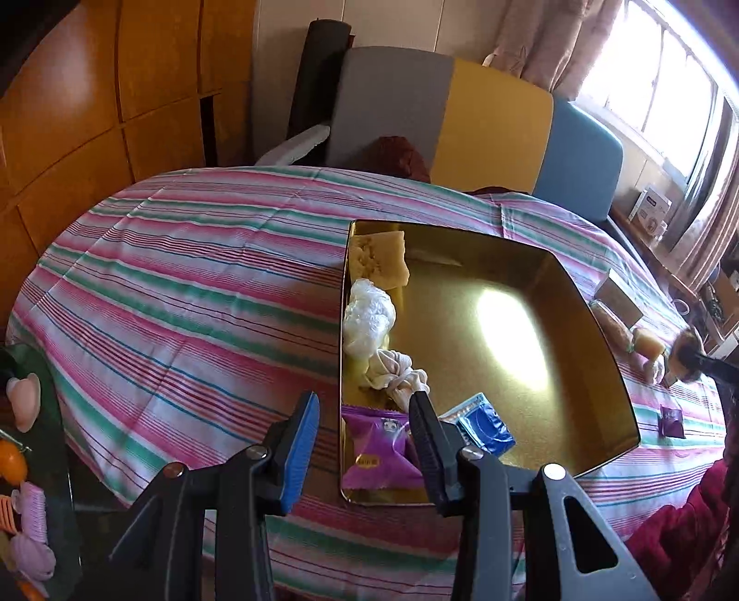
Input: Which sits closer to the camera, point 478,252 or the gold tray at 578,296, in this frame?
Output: the gold tray at 578,296
